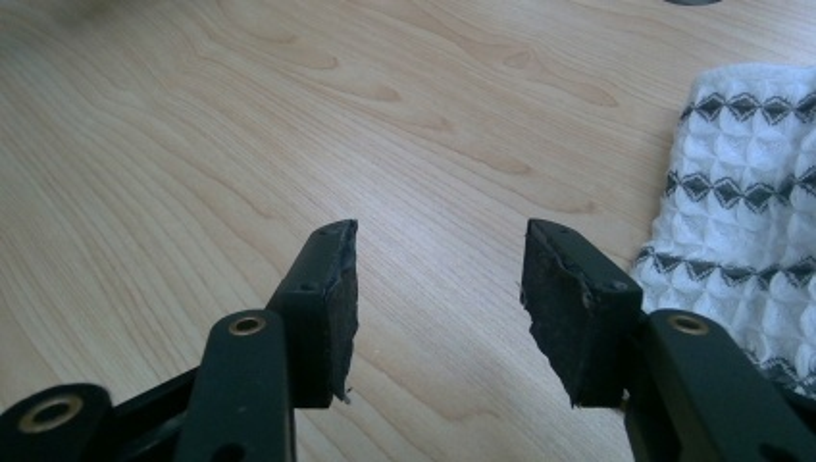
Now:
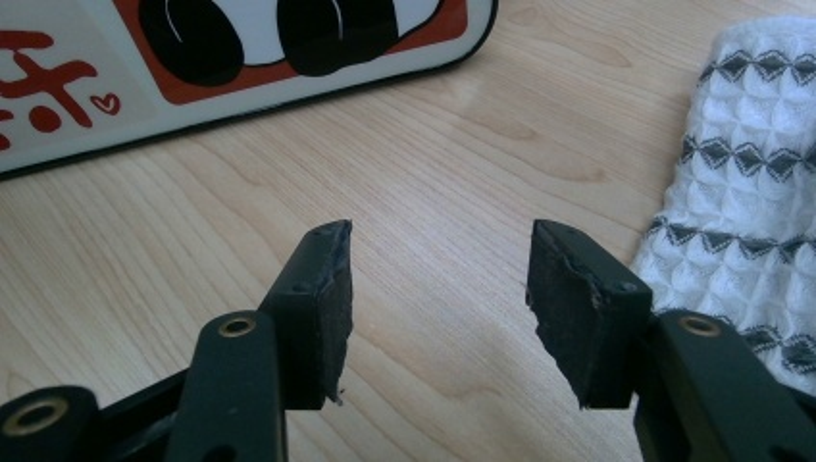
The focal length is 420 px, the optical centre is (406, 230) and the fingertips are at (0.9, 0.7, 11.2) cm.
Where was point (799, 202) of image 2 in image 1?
[775, 232]
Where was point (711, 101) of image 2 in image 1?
[690, 138]
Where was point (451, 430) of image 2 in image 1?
[451, 452]
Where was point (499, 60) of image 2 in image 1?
[495, 100]
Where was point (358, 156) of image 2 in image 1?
[364, 191]
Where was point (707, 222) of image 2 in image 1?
[691, 251]
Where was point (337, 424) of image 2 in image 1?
[343, 446]
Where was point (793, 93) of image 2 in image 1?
[765, 132]
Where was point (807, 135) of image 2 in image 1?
[779, 170]
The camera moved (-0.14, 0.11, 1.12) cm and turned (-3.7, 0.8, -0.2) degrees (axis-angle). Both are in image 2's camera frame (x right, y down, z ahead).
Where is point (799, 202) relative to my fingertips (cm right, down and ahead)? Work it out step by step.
Match in image 1: (775, 232)
Lens distortion: small
Corrected for the turn = (775, 232) rotated by (3.7, -0.8, 0.2) degrees = (765, 206)
Disparity in x = 765 - 799 = -34 px
Pixels from centre = 765 - 406 = 359 px
Depth = (focal length * move right - pixels from centre * move ahead) / disparity = (420 * (-0.14) - 359 * 1.12) / (-34) = (-58.8 - 402.08) / (-34) = -460.88 / (-34) = 13.6 cm
Right of the camera ≈ 12.9 cm
Down from the camera ≈ -0.9 cm
Offset = (right, down, depth) - fingertips = (12.9, -0.9, 13.6) - (0.9, 0.7, 11.2) = (12.0, -1.6, 2.4) cm
Would the fingertips close on that exact spot? no
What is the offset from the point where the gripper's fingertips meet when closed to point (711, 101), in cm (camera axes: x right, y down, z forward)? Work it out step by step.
Match in image 1: (690, 138)
Lens distortion: small
Corrected for the turn = (690, 138) rotated by (3.7, -0.8, 0.2) degrees = (686, 111)
Disparity in x = 686 - 711 = -25 px
Pixels from centre = 686 - 406 = 280 px
Depth = (focal length * move right - pixels from centre * move ahead) / disparity = (420 * (-0.14) - 280 * 1.12) / (-25) = (-58.8 - 313.6) / (-25) = -372.4 / (-25) = 14.9 cm
Right of the camera = (x - centre x) * depth / focal length = (711 - 406) * 14.9 / 420 = 10.8 cm
Down from the camera = (y - centre y) * depth / focal length = (101 - 230) * 14.9 / 420 = -4.6 cm
Offset = (right, down, depth) - fingertips = (10.8, -4.6, 14.9) - (0.9, 0.7, 11.2) = (9.9, -5.3, 3.7) cm
Would the fingertips close on that exact spot? no
